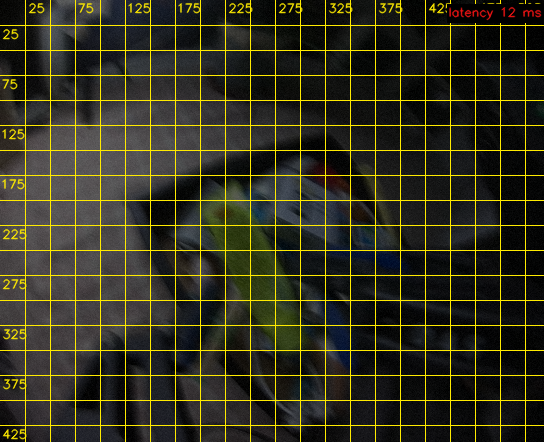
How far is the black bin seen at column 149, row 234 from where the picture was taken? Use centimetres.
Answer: The picture puts the black bin seen at column 149, row 234 at a depth of 16.3 cm.
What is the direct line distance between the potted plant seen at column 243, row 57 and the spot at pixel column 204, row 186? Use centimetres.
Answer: A string stretched from the potted plant seen at column 243, row 57 to the spot at pixel column 204, row 186 would measure 24.6 cm.
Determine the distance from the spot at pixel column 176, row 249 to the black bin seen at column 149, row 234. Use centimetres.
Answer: A string stretched from the spot at pixel column 176, row 249 to the black bin seen at column 149, row 234 would measure 4.7 cm.
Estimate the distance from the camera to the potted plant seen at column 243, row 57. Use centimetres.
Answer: The potted plant seen at column 243, row 57 lies at roughly 26.3 cm from the camera.
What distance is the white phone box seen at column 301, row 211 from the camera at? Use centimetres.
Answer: From the viewpoint of this photo, the white phone box seen at column 301, row 211 is 17.5 cm away.
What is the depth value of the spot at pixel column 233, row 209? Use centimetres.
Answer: The distance from the camera to the spot at pixel column 233, row 209 comes out to 18.1 cm.
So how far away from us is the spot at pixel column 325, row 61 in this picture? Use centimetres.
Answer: Looking through the camera, the spot at pixel column 325, row 61 is about 60.4 cm away.
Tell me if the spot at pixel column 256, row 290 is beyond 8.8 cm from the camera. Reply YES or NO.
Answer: YES
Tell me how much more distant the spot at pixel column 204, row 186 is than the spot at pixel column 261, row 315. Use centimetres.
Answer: Subtracting the depth of the spot at pixel column 261, row 315 from that of the spot at pixel column 204, row 186 gives 6.8 cm.
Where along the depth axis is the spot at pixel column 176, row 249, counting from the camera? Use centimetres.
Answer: The z-distance from the camera to the spot at pixel column 176, row 249 is 20.7 cm.
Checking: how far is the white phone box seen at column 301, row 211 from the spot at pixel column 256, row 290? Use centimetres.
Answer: The Euclidean distance from the white phone box seen at column 301, row 211 to the spot at pixel column 256, row 290 measures 7.5 cm.
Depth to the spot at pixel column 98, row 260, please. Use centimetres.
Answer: The picture puts the spot at pixel column 98, row 260 at a depth of 17.0 cm.
